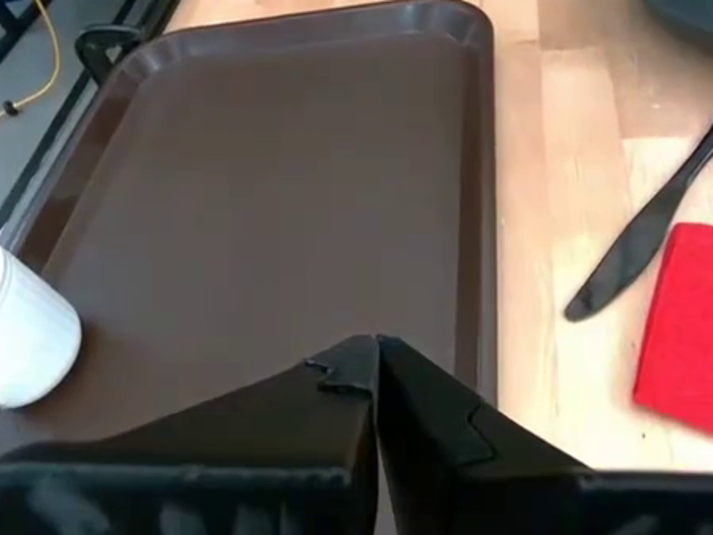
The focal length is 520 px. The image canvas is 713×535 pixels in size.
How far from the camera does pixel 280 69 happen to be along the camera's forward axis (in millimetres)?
477

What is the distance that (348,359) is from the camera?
0.091 metres

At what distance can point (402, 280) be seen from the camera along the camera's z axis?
1.082 ft

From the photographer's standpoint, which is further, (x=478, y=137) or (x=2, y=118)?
(x=2, y=118)

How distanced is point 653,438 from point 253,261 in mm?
253

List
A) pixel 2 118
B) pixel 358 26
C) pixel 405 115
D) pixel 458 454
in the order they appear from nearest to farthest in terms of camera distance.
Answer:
pixel 458 454 → pixel 405 115 → pixel 358 26 → pixel 2 118

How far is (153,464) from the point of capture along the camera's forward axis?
0.036 meters

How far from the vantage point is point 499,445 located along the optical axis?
0.209ft

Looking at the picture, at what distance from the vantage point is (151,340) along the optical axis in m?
0.335

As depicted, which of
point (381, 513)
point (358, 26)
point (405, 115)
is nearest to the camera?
point (381, 513)

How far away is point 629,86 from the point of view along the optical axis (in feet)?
1.274

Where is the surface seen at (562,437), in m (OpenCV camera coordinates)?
(0.103, 0.086, 0.267)

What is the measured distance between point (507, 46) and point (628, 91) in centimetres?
10.3

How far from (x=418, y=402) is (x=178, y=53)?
531 mm

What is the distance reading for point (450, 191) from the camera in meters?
0.363

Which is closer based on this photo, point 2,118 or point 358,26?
point 358,26

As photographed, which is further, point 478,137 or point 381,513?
point 478,137

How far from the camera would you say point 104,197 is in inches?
16.67

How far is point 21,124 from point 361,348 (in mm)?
2774

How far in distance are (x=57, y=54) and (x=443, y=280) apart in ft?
9.782

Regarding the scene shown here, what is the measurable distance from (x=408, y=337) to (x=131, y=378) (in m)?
0.181

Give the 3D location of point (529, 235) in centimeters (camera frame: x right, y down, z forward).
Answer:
(10.8, -2.0, 33.4)

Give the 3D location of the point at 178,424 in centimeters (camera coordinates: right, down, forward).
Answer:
(-2.1, 1.9, 5.9)
